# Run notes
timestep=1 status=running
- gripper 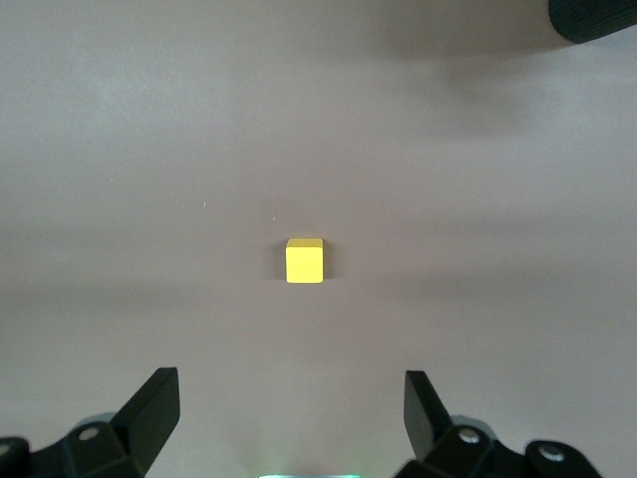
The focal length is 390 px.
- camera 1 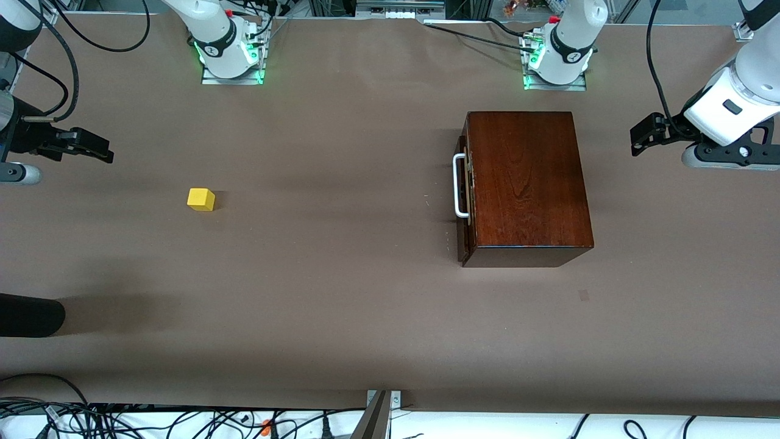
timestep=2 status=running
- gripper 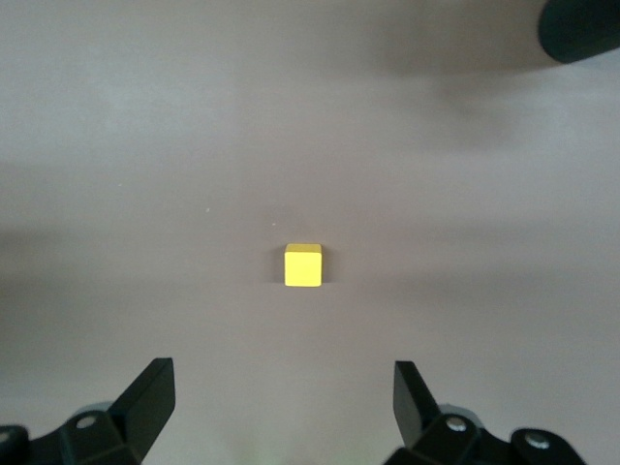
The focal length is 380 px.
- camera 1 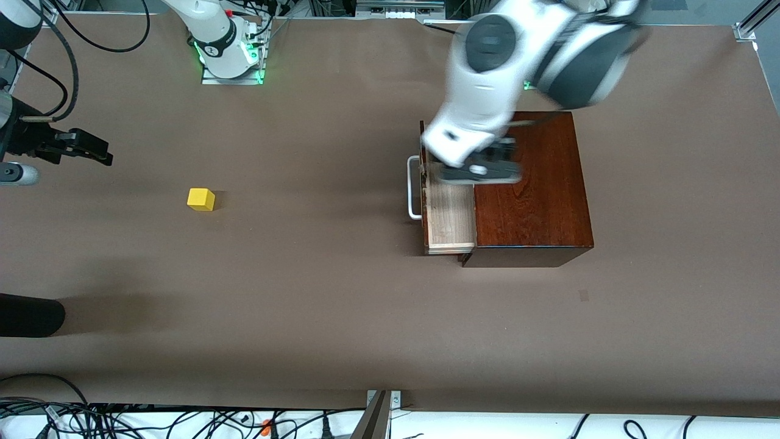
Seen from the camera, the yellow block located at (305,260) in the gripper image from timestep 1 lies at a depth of 501 mm.
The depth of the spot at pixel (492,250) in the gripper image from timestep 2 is 559 mm.
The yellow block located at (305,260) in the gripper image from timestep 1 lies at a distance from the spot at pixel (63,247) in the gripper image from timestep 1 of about 360 mm.
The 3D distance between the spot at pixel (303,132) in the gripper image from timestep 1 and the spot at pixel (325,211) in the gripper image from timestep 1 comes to 111 mm.
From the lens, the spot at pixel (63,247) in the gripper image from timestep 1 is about 557 mm away.
